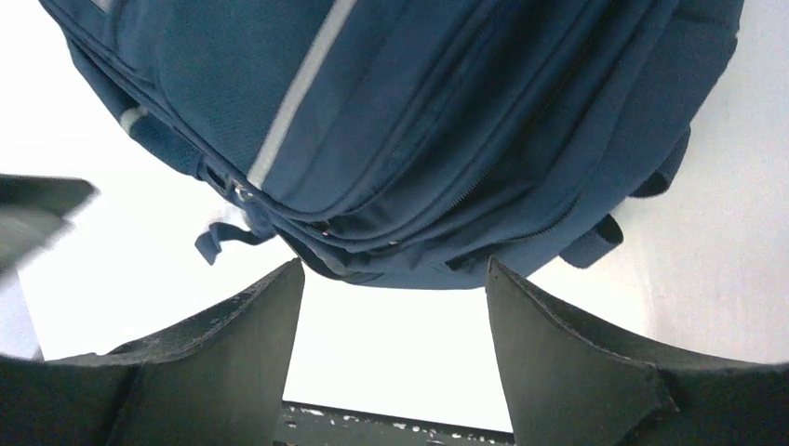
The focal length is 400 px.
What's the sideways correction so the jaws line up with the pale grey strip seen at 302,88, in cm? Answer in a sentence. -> The left-right offset of the pale grey strip seen at 302,88 with respect to the end effector is 4.2 cm left.
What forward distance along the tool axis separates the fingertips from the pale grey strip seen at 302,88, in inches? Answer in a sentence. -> The axial distance from the jaws to the pale grey strip seen at 302,88 is 3.2 in.
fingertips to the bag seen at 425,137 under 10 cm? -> yes
